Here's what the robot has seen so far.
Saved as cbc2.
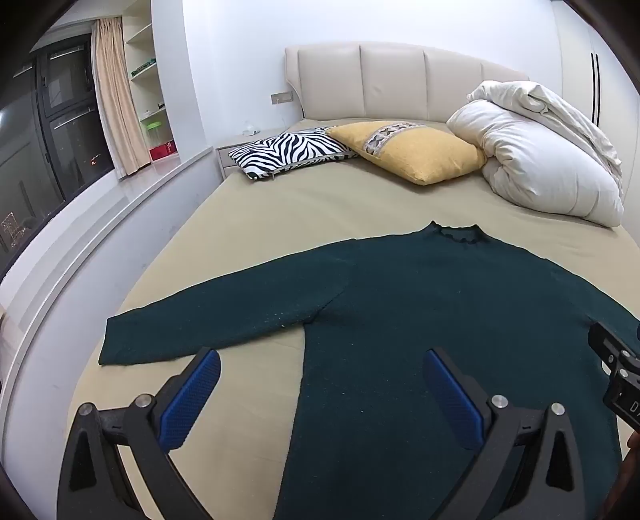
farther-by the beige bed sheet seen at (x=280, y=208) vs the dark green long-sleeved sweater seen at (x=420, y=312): 22.0 cm
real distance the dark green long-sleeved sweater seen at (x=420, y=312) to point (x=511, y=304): 14.8 cm
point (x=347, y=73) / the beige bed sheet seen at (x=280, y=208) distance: 142.3 cm
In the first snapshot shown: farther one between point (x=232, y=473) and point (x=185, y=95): Point (x=185, y=95)
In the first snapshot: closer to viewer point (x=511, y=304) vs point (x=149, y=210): Point (x=511, y=304)
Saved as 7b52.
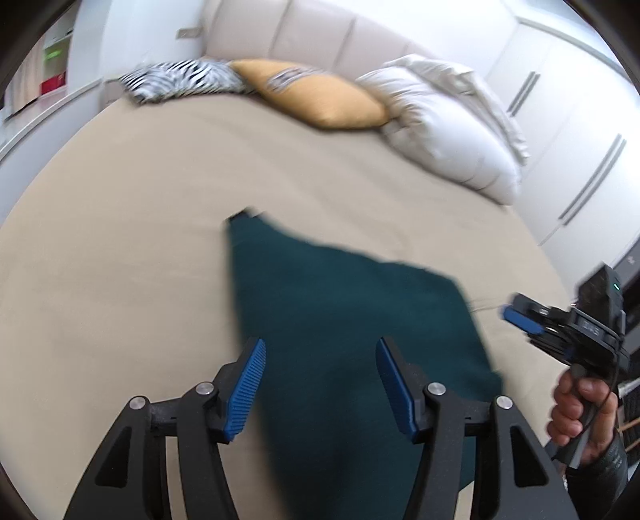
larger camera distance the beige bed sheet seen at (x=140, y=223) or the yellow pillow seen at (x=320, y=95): The yellow pillow
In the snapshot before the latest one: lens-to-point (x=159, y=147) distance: 161.8 cm
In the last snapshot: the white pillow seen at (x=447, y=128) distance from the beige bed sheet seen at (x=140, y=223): 67.4 cm
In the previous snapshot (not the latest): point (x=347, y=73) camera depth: 120.7 cm
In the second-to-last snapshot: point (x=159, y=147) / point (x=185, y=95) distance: 59.7 cm
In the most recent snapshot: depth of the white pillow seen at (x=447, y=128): 48.4 cm
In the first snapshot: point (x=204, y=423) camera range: 19.7 cm
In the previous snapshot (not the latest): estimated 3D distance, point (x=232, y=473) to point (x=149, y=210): 134.2 cm
